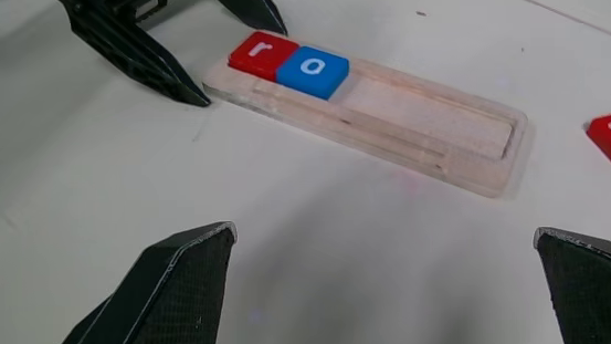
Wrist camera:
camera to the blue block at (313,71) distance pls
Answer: ~23.9 cm
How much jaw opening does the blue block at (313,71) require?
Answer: ~3.3 cm
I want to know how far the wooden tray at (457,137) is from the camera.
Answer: ~22.7 cm
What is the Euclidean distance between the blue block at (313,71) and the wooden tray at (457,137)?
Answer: ~8.6 cm
